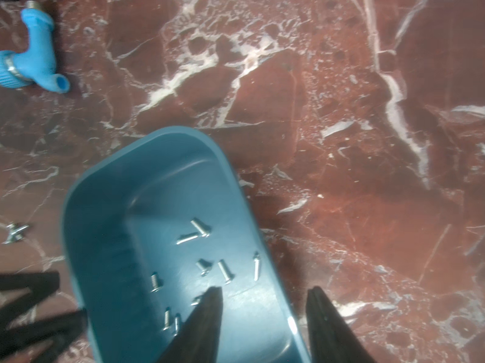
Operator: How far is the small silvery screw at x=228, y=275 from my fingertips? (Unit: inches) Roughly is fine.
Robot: ~5 inches
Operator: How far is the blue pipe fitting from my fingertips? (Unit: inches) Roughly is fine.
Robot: ~15 inches
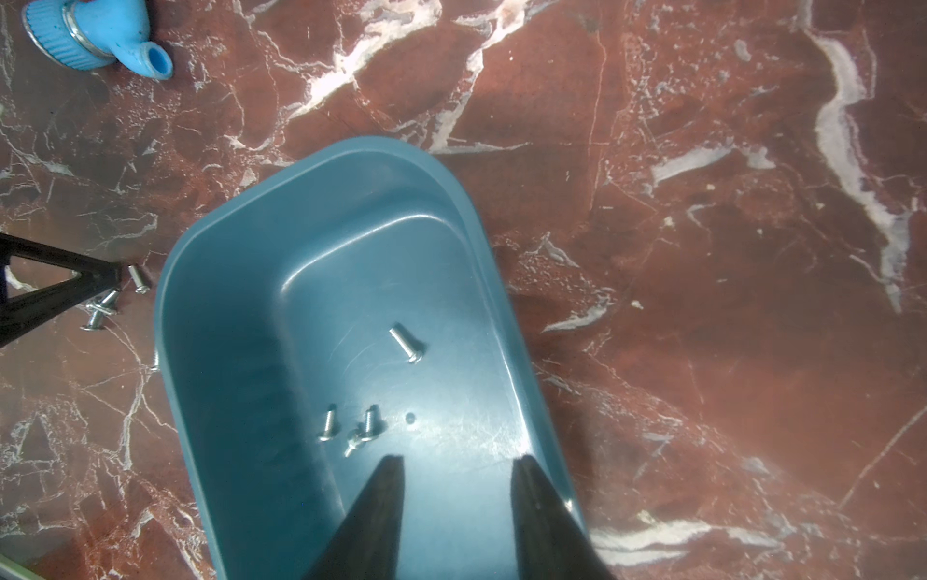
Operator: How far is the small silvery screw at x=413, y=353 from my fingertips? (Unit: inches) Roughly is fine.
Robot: ~4 inches
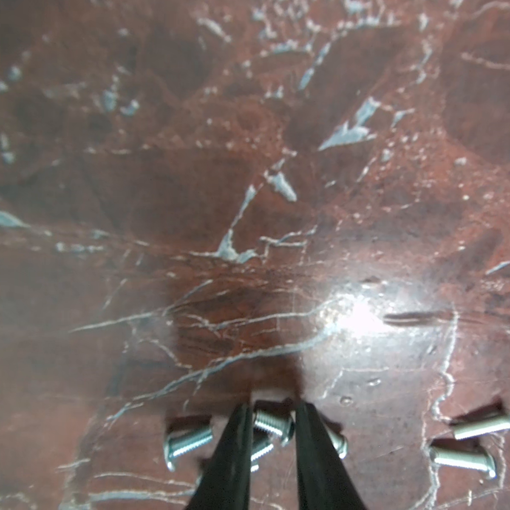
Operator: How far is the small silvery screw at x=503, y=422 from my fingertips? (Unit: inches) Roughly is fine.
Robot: ~4 inches
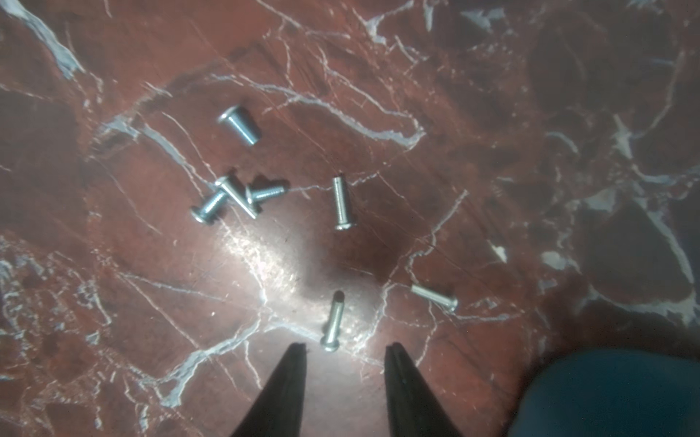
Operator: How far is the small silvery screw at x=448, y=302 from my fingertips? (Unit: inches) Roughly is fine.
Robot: ~2 inches
